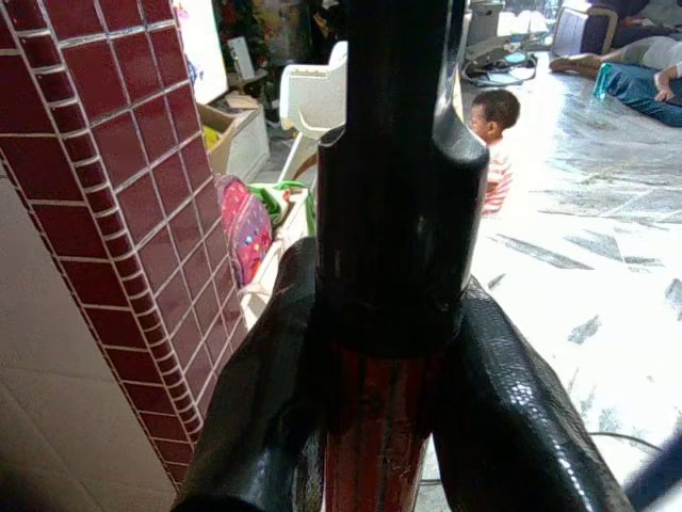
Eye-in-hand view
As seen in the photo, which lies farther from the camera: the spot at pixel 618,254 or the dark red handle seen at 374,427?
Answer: the spot at pixel 618,254
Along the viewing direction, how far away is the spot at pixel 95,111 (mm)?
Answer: 300 millimeters
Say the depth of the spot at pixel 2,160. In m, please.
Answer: 0.30 meters
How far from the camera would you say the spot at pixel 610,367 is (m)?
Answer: 1.05 meters
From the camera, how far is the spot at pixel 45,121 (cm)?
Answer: 28 centimeters
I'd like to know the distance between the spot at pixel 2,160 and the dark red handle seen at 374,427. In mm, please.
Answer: 350 millimeters
